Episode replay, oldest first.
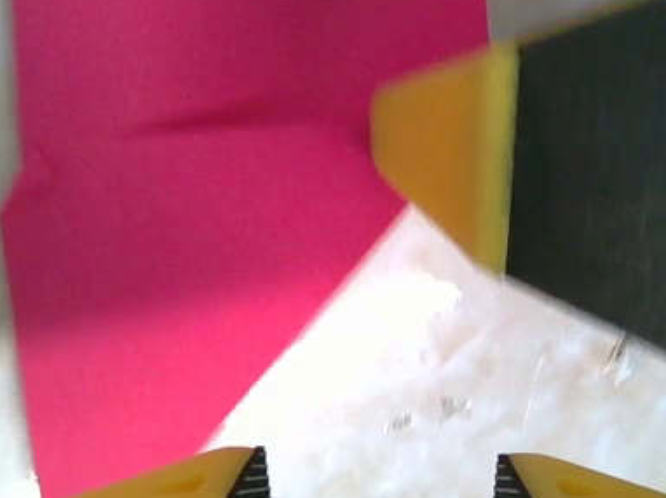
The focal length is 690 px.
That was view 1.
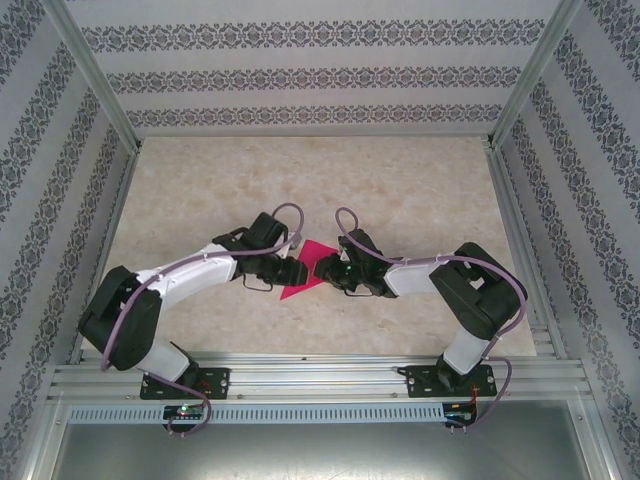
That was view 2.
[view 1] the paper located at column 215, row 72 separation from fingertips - 8.7 cm.
